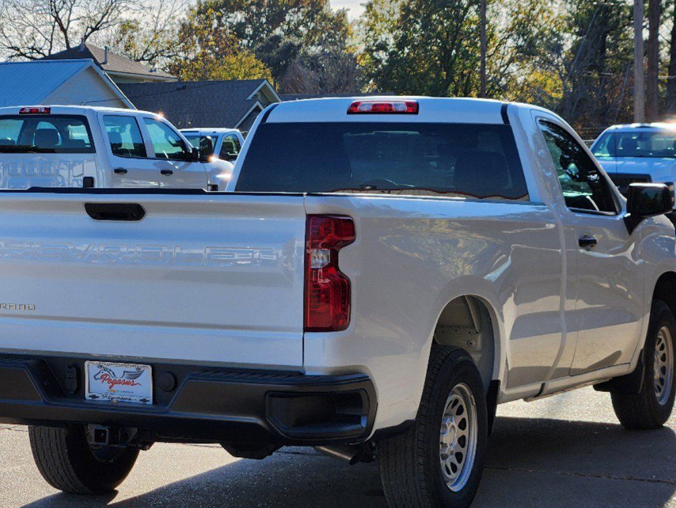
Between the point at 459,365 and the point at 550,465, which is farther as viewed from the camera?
the point at 550,465

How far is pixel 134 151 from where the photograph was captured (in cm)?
1685

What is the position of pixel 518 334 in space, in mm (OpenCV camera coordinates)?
(905, 405, 6306)

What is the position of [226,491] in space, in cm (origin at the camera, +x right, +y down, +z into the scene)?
(-58, 124, 649)

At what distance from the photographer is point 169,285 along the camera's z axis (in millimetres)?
5060

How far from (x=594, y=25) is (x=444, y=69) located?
18203 mm

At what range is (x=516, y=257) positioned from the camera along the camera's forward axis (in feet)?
20.3

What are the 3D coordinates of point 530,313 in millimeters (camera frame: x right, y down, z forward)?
(982, 301, 6413)

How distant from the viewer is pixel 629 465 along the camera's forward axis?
23.4ft

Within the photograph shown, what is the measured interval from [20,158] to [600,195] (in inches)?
394

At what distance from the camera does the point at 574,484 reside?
664 centimetres

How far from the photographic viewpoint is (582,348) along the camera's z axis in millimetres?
7075

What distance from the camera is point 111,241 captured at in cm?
518

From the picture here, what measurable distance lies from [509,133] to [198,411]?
8.81ft

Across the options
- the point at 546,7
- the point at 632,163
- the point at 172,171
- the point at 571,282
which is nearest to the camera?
the point at 571,282

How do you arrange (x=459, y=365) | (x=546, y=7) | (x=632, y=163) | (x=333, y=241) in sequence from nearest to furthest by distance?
(x=333, y=241), (x=459, y=365), (x=632, y=163), (x=546, y=7)

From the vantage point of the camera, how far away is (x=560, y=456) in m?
7.41

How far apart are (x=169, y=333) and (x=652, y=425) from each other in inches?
165

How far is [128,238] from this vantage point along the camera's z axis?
515 cm

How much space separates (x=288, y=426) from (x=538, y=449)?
3232mm

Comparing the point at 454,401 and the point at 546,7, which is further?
the point at 546,7

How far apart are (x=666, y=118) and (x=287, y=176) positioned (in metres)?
56.4

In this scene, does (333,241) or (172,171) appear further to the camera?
(172,171)
